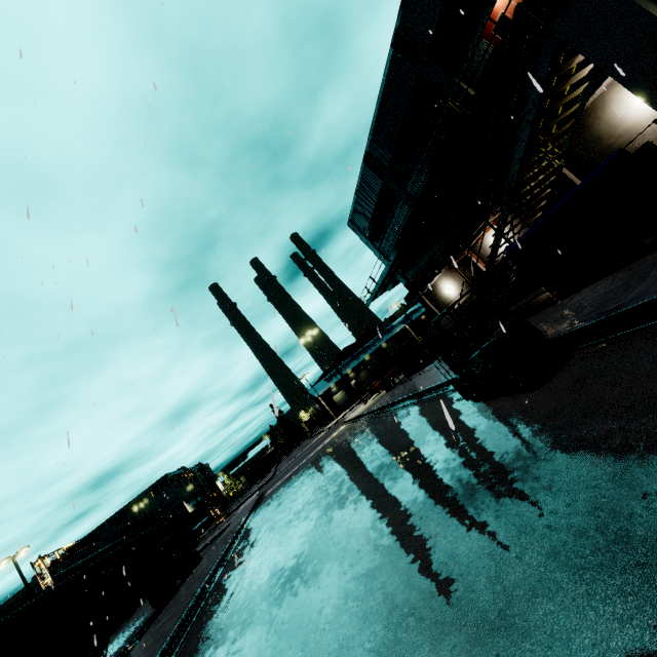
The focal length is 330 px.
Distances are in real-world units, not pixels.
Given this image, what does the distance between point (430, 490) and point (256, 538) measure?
12.0 meters

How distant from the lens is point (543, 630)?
2359 mm

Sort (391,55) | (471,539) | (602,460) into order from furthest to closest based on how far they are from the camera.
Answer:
(391,55) > (471,539) > (602,460)

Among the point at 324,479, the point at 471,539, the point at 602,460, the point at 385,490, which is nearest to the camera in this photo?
the point at 602,460

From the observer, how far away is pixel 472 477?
504 cm

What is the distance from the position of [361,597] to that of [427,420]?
21.3ft

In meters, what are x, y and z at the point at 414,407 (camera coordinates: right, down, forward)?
(3.67, 3.37, 14.08)

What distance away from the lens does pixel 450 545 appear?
400cm

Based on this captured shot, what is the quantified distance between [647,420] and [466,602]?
2.60 meters

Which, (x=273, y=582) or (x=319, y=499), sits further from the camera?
(x=319, y=499)

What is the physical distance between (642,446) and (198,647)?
969cm

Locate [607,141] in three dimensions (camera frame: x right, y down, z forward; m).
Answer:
(11.46, -7.70, 13.51)

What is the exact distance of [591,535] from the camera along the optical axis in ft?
8.96

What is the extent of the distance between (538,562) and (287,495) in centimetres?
1881

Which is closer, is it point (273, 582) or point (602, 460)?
point (602, 460)

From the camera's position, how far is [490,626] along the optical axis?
8.82ft

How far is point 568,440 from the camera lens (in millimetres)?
4082

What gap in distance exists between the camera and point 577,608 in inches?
91.5

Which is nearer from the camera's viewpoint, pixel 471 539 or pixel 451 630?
pixel 451 630

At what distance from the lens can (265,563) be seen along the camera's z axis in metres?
9.72

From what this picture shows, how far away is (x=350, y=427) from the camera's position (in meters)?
28.0

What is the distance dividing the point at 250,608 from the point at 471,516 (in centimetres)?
601

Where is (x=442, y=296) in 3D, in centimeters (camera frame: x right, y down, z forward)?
(984, -278, 2825)
